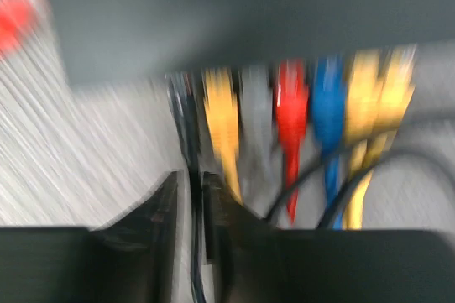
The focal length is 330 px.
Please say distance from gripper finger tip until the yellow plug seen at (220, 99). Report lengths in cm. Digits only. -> 4.1
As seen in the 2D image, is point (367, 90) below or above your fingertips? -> above
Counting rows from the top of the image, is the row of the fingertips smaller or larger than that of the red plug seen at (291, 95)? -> larger
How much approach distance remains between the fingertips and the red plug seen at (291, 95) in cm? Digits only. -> 1.6
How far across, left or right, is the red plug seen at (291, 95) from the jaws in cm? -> 4.0 to the right
